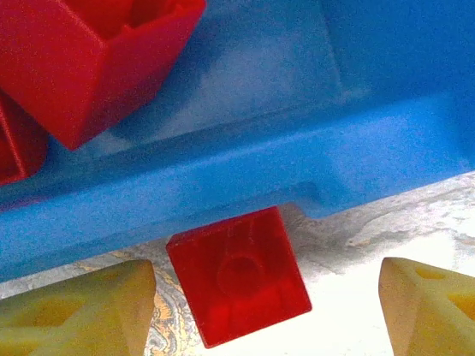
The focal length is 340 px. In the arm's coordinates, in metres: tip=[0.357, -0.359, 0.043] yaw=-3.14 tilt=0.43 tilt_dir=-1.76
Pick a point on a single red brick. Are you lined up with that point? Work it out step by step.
Single red brick: at (238, 275)
Going straight down, the gripper lands at: (265, 276)
Offset right in the image ≈ -0.008 m
Offset up in the image ≈ 0.000 m
Image right, in the arm's axes = (cos(yaw), sin(yaw)) = (cos(-3.14), sin(-3.14)) = (-1.000, -0.002)
Image up, in the arm's axes = (-sin(yaw), cos(yaw)) = (0.002, -1.000)
Move = offset right × image right + offset up × image up = -0.008 × (-1.000, -0.002) + 0.000 × (0.002, -1.000) = (0.008, 0.000) m
New position = tip + move = (0.357, -0.359) + (0.008, 0.000) = (0.365, -0.359) m
Distance to move = √(0.008² + 0.000²) = 0.008 m
Lined up (within 0.02 m)? 0.008 < 0.02, so yes
